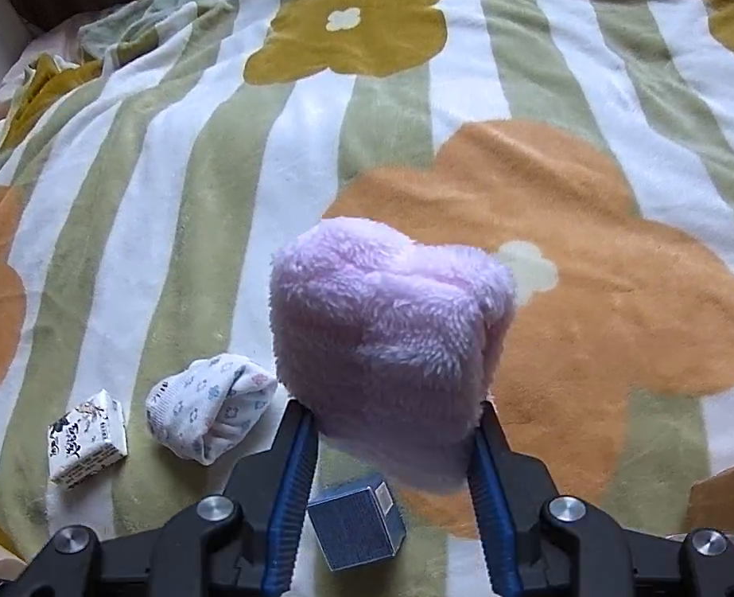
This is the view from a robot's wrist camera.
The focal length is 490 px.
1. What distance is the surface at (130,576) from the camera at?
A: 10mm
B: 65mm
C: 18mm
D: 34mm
B
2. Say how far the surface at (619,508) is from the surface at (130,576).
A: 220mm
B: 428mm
A
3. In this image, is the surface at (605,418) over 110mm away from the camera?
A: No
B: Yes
B
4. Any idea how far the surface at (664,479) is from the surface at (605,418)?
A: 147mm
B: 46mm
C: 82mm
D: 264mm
B
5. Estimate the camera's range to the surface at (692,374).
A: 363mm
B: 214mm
B
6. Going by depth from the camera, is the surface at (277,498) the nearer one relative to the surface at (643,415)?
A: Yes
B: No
A
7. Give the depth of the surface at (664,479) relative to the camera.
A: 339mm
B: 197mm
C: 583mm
B
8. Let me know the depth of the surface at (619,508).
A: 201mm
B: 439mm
A
